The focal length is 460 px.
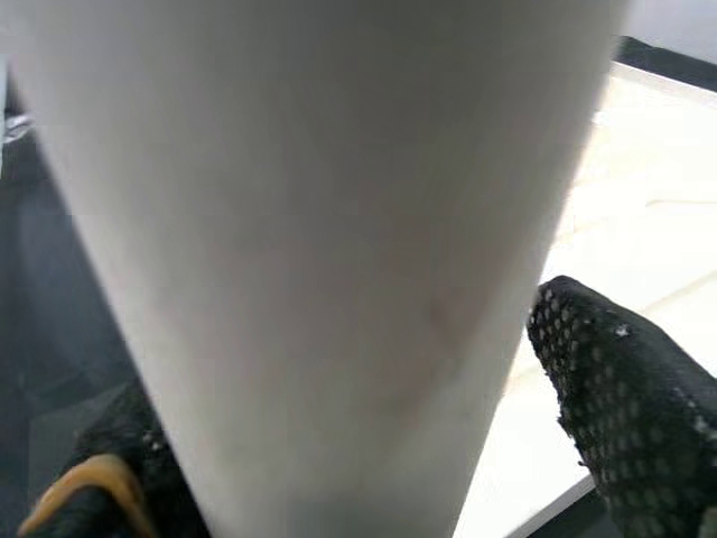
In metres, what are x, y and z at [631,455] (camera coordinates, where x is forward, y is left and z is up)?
(0.063, -0.038, -0.027)

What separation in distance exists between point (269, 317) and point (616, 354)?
0.053 m

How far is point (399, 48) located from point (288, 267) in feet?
0.086

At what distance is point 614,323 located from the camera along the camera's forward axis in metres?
0.074

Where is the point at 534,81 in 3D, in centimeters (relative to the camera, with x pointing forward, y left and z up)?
(5.1, -2.0, 2.1)

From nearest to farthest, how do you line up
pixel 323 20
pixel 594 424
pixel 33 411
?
pixel 323 20 → pixel 594 424 → pixel 33 411

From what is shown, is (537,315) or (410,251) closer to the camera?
(410,251)

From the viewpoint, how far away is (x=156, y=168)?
0.054m

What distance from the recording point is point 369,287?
0.054 metres

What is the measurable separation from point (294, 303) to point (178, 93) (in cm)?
2.6

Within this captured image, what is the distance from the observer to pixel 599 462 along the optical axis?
6.8 cm

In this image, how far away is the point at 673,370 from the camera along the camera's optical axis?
6.3 centimetres

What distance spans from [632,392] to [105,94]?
0.079 m

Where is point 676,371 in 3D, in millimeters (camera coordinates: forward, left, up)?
(62, -43, -15)

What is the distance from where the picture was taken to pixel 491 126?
0.051 m

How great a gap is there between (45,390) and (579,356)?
230mm

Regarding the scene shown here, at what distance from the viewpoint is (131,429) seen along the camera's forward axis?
61mm

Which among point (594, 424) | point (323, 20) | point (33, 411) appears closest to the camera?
point (323, 20)

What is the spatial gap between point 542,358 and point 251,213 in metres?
0.065

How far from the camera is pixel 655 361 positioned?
2.56 inches

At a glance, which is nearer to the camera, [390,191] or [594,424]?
[390,191]

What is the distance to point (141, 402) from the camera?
65 millimetres
